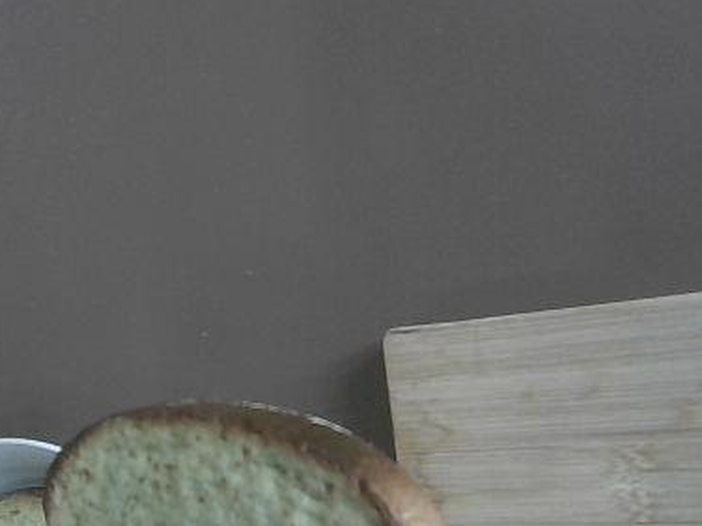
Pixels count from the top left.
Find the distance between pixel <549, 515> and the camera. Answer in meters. roughly 0.259 m
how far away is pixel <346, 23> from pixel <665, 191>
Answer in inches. roughly 5.1 in
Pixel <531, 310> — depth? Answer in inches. roughly 11.3 in
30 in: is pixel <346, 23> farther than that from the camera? no
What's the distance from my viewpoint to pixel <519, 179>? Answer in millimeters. roughly 293 mm
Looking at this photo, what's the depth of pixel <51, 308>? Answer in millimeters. roughly 367 mm
